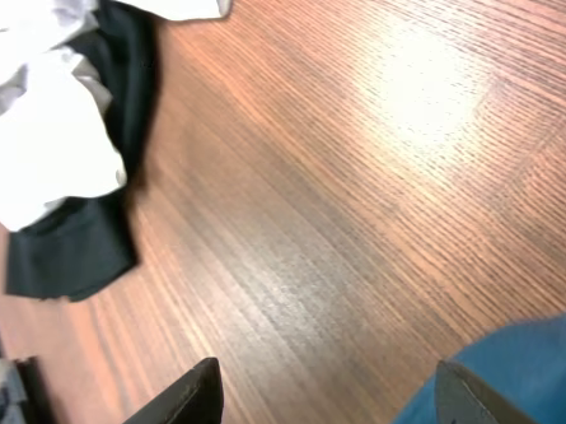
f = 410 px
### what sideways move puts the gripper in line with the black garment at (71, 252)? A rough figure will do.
Left by 24 cm.

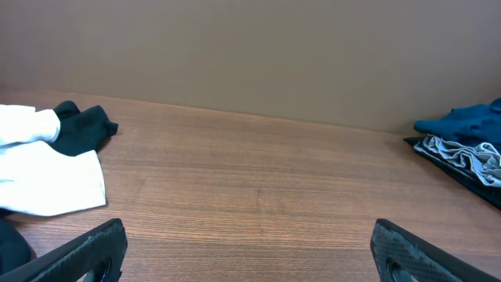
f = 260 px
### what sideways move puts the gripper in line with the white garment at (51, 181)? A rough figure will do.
Left by 25 cm.

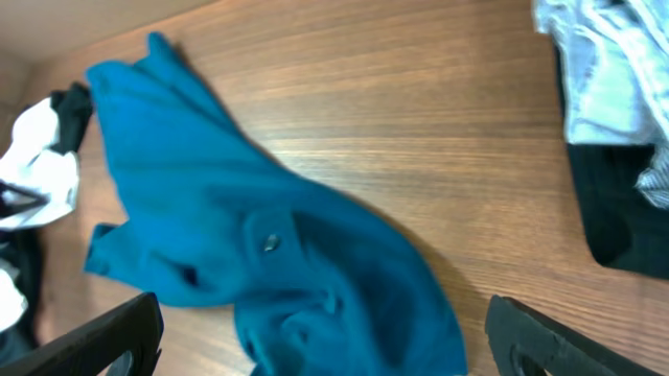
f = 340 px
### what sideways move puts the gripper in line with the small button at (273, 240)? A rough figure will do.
Left by 4 cm.

